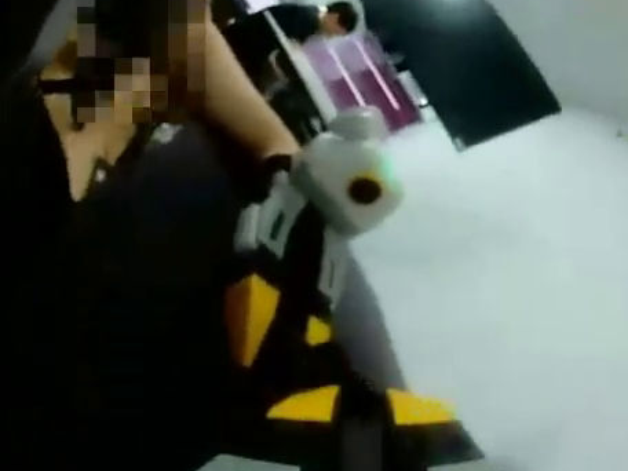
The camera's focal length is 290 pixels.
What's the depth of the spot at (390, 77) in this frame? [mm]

Around 748 mm.

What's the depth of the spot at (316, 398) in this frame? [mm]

Around 96 mm.

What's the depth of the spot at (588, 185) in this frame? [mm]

Around 728 mm.

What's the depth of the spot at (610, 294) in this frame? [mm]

Around 445 mm.

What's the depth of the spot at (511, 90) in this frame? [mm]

Around 585 mm.

